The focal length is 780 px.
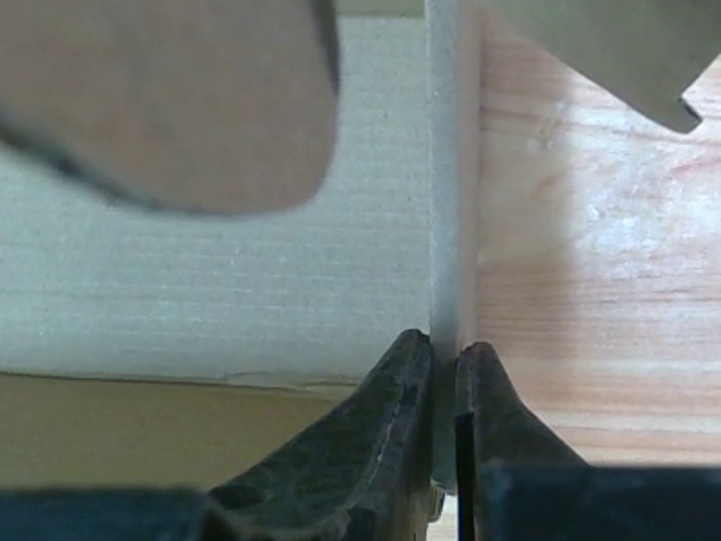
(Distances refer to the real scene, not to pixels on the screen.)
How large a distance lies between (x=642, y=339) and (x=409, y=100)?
3.12 inches

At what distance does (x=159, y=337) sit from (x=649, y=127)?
5.07 inches

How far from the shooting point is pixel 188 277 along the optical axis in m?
0.197

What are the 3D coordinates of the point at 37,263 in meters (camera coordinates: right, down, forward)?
(-0.079, -0.002, 0.205)

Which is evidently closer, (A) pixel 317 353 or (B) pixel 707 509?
(B) pixel 707 509

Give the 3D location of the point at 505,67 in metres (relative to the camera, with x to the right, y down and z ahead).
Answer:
(0.033, -0.046, 0.172)

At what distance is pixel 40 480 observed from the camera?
18.1 cm

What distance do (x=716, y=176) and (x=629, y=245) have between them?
0.025 m

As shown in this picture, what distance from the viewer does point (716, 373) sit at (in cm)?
17.7

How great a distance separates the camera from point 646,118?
6.58 inches

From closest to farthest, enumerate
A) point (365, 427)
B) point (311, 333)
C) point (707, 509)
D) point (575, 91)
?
point (707, 509), point (365, 427), point (575, 91), point (311, 333)

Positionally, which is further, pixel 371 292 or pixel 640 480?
pixel 371 292

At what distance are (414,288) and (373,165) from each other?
0.031 meters

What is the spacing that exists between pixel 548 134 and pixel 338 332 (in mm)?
69

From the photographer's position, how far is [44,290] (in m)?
0.206

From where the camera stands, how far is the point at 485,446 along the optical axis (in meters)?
0.089

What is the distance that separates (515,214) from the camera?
0.589 ft

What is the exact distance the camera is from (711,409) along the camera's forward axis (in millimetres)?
180

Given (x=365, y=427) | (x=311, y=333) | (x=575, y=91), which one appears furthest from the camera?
(x=311, y=333)

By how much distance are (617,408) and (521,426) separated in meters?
0.100

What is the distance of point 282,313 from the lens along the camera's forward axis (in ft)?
0.635

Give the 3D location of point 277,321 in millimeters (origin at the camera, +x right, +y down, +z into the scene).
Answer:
(-19, 12, 194)

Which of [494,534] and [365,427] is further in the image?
[365,427]
